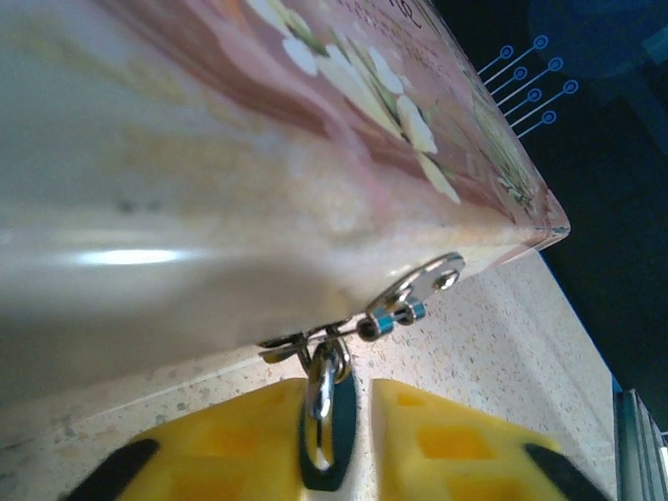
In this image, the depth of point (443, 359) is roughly 20.9 centimeters.
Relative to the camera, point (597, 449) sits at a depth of 32.0 centimeters.
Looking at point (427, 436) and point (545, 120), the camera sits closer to point (427, 436).
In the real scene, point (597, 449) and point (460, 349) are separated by 19.5 centimeters, point to point.
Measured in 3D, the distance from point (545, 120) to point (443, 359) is 47.2 centimeters.
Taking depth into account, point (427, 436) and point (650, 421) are 62.0 centimeters apart.
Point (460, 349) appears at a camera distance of 23.0 centimeters.
